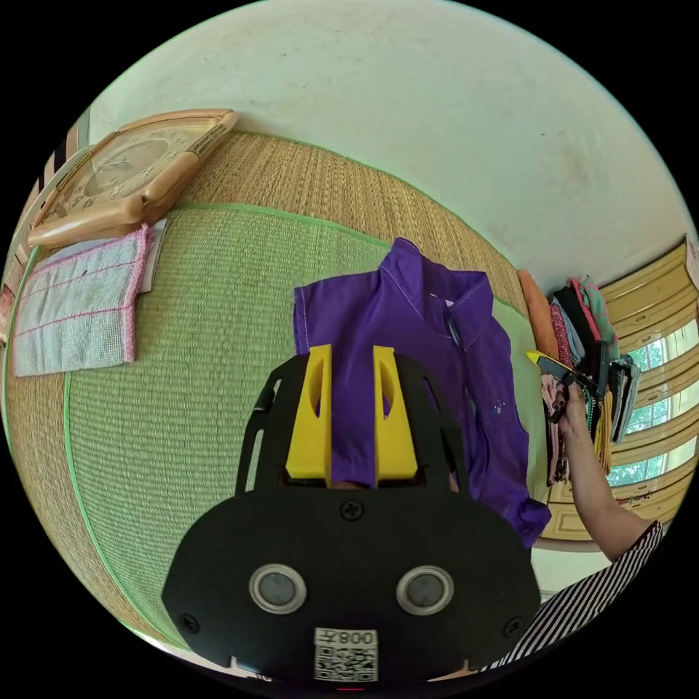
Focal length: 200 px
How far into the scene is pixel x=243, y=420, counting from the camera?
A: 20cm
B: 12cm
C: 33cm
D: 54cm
A: 20cm
